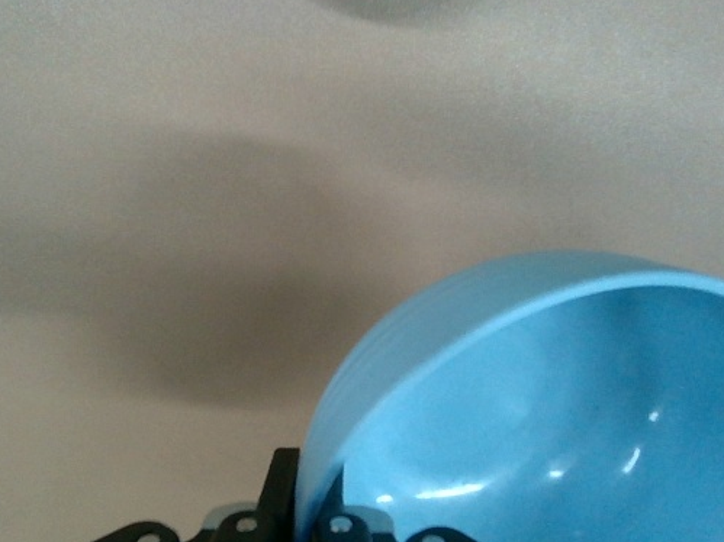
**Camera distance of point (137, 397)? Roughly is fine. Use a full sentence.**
The range from the camera to point (137, 397) is 281 mm.

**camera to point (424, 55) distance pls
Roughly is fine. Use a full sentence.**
Judging by eye, point (424, 55) is 241 mm from the camera.

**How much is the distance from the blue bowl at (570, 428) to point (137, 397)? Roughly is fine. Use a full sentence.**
The blue bowl at (570, 428) and point (137, 397) are 208 mm apart.

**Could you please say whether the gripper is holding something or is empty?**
Holding a bowl

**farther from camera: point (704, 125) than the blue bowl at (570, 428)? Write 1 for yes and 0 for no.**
1

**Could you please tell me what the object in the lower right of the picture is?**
A blue bowl

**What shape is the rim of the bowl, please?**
Round and curved

